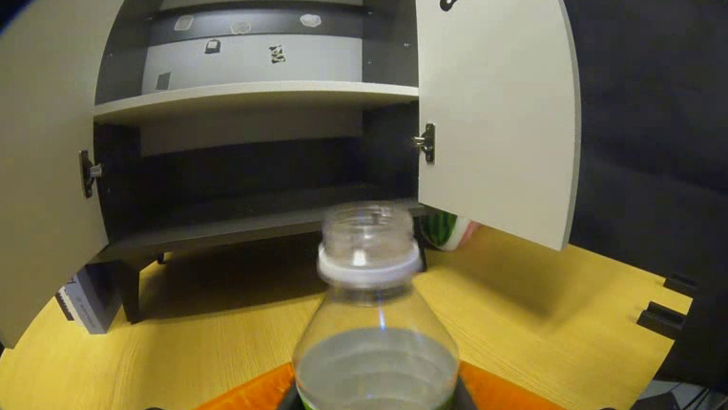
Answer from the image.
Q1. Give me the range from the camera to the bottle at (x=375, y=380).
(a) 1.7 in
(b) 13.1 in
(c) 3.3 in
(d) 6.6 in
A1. (c)

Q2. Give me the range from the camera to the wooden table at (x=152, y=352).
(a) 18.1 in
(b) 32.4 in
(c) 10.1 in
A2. (c)

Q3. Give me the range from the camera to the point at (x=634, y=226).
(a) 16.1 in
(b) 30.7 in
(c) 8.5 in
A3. (b)

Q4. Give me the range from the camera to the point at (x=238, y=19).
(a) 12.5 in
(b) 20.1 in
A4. (b)

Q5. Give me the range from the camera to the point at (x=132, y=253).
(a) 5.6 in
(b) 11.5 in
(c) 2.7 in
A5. (b)

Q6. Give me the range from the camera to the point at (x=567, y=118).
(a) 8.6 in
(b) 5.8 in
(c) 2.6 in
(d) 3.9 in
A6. (a)

